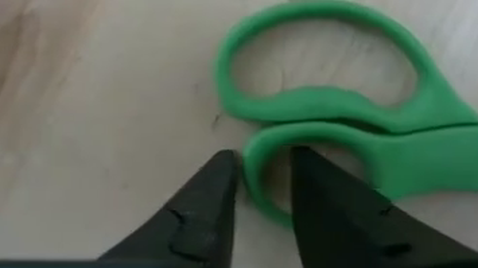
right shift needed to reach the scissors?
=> Yes.
